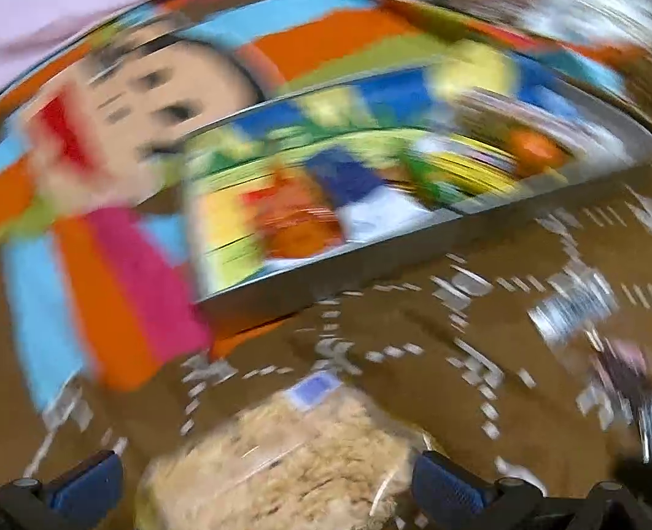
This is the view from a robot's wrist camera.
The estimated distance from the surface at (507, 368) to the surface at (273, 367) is 11.3cm.
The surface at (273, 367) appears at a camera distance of 22.2cm.
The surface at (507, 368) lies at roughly 18.4cm from the camera.
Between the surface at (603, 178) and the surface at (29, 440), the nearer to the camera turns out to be the surface at (29, 440).
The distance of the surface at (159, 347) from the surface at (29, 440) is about 9.0cm.
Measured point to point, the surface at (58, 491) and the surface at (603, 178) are 32.8cm apart.
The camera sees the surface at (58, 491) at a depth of 8.3cm.
